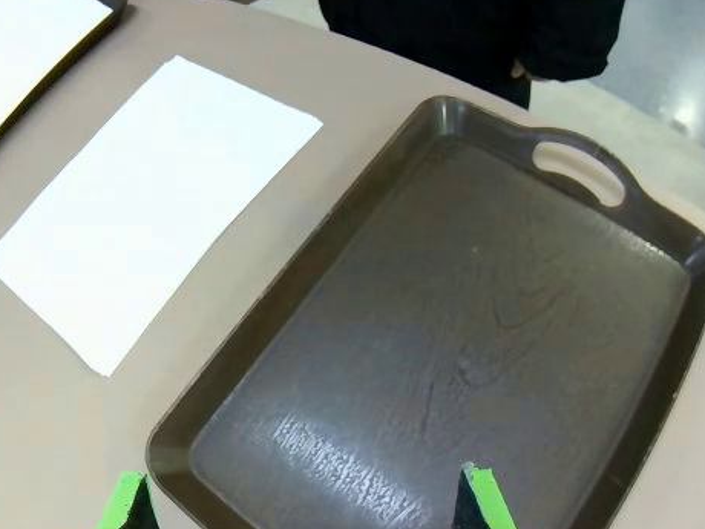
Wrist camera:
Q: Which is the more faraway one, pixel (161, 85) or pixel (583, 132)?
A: pixel (583, 132)
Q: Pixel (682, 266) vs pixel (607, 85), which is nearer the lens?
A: pixel (682, 266)
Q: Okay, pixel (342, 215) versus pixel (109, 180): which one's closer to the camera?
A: pixel (342, 215)
